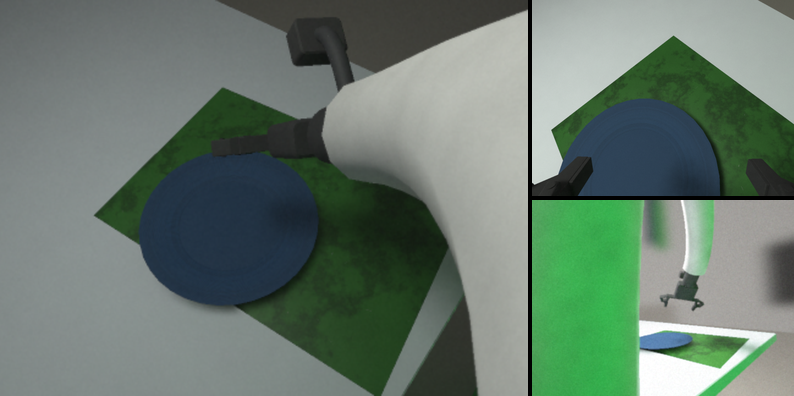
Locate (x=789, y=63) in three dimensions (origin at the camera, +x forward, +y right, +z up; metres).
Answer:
(0.253, 0.205, 0.055)

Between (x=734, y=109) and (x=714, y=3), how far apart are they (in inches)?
10.05

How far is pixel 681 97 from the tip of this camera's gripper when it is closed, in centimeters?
17.5

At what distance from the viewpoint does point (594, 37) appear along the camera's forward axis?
1.322 ft

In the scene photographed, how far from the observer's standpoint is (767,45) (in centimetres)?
27.7

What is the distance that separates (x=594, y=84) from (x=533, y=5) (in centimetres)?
45.5

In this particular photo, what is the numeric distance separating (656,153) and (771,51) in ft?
0.84

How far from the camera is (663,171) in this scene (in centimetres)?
22.7

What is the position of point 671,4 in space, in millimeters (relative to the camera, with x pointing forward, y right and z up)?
(390, 21, 227)

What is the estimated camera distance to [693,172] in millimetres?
211

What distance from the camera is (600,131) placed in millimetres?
271

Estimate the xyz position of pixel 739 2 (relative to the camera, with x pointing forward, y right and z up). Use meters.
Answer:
(0.338, 0.164, 0.205)

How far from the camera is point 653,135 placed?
25.3 cm

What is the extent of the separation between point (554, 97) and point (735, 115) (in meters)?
0.35

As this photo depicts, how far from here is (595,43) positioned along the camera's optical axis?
0.39 m

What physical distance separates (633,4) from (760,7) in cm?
30.2

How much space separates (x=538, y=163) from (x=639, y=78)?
0.23 m

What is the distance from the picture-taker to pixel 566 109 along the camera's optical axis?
324 mm

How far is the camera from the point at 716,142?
229 mm
